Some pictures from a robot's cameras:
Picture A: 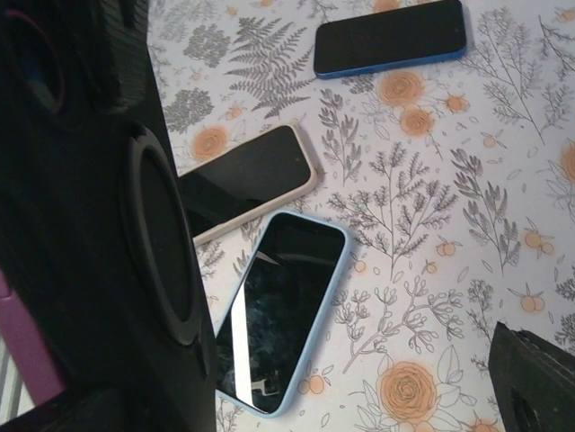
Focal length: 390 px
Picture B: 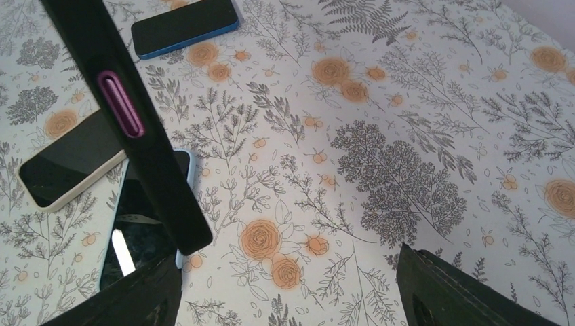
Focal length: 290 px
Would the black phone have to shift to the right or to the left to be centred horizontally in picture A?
Left
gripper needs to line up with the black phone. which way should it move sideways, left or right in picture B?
Left
